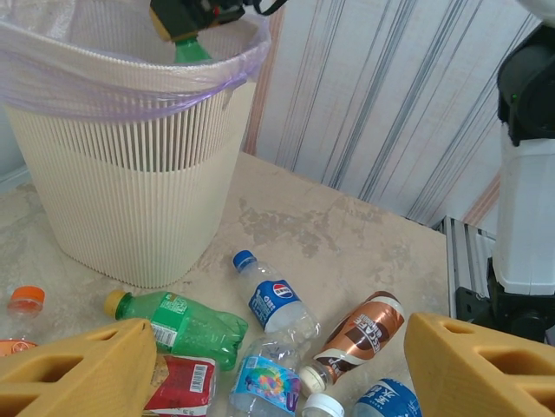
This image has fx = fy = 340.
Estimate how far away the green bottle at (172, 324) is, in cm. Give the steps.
Actual size ≈ 15.8 cm
Endpoints: (106, 301), (238, 348)
Apparent size = √((238 − 106)² + (348 − 301)²) = 140 px
Distance = focal length × actual size / apparent size = 340 × 15.8 / 140 = 38.4 cm
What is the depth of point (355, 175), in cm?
76.8
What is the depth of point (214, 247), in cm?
52.7
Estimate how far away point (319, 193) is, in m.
0.701
